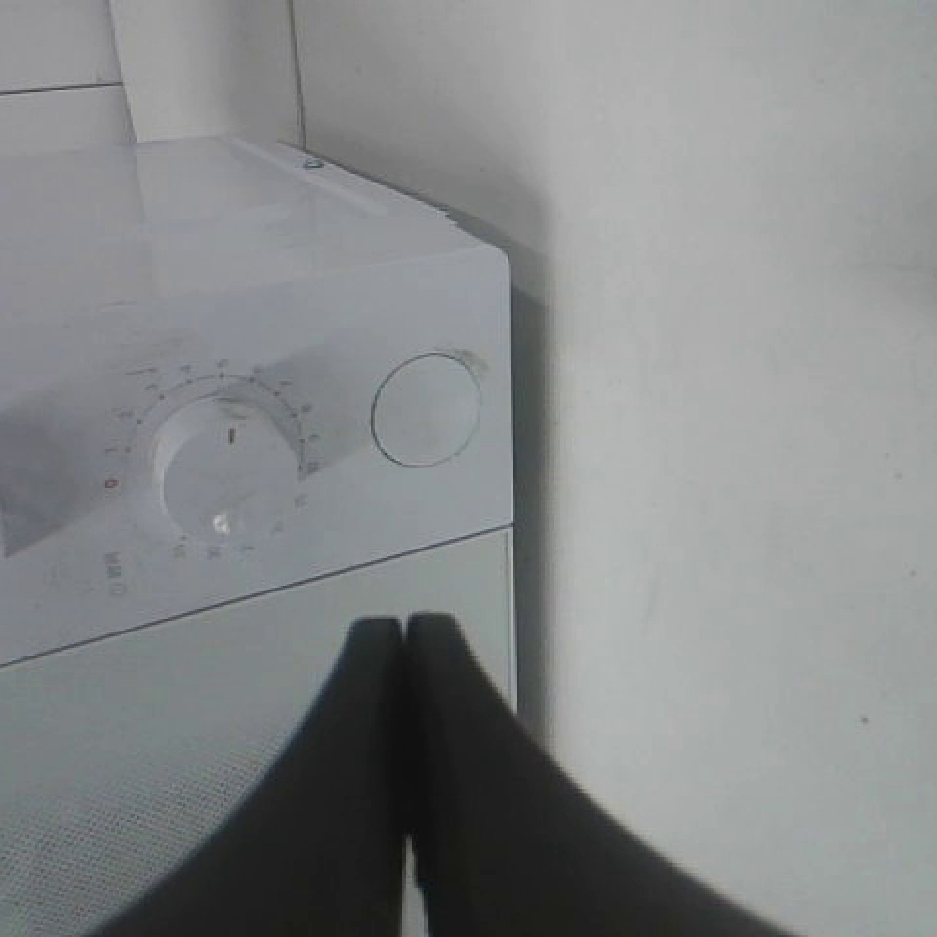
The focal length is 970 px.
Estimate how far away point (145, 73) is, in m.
0.86
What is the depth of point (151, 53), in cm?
81.7
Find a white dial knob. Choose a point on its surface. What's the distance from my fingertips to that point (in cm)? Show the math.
Where the fingertips would meet: pixel (389, 686), depth ≈ 12.0 cm
White dial knob: pixel (223, 457), depth ≈ 24.9 cm
Ahead = object depth − fingertip depth = 24.9 − 12.0 = 12.9 cm
Right of the fingertips ≈ -4.2 cm
Down from the fingertips ≈ -2.5 cm
Straight-line distance = √(ahead² + right² + down²) = √(12.9² + (-4.2)² + (-2.5)²) = 13.8 cm
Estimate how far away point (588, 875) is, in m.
0.07
